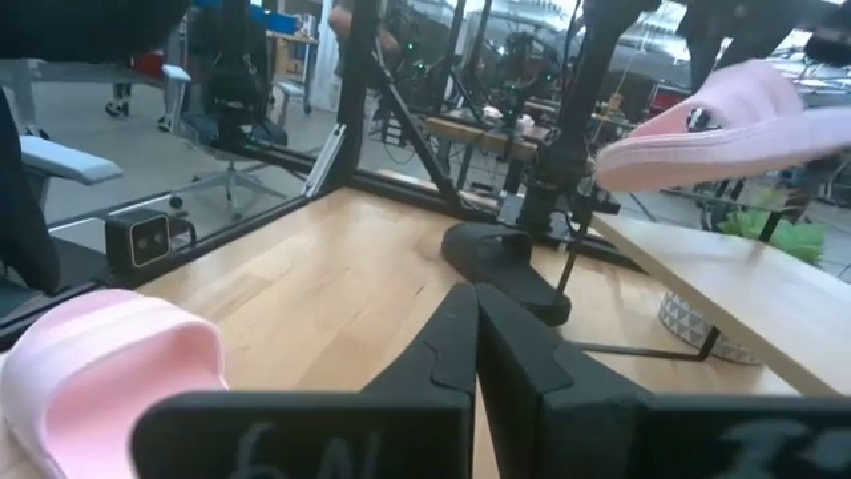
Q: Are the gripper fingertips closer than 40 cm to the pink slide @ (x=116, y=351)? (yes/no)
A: Yes
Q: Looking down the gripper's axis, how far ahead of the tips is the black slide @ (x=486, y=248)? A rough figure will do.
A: 41 cm
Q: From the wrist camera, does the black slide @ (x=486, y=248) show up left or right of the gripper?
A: Right
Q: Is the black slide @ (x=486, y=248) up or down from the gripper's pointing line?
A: Down
